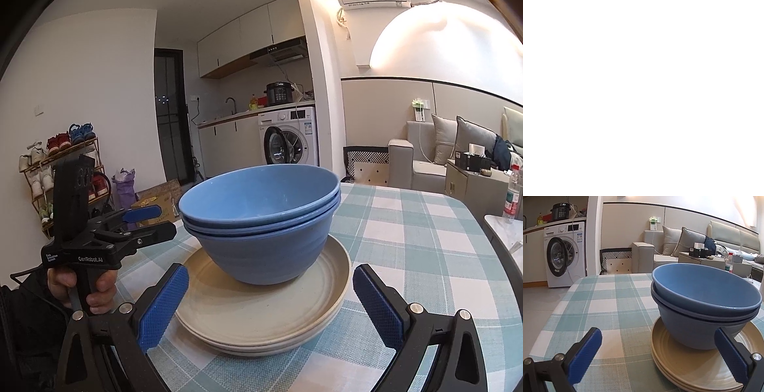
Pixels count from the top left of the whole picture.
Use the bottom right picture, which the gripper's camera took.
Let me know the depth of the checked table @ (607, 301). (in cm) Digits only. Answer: 38
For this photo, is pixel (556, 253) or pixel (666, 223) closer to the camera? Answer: pixel (556, 253)
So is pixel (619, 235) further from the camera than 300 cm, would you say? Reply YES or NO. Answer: NO.
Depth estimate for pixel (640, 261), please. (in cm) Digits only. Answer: 147
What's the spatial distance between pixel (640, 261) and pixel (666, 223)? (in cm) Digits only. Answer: 107
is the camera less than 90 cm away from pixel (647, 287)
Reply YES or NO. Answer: YES.
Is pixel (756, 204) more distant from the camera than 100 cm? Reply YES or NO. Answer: YES.
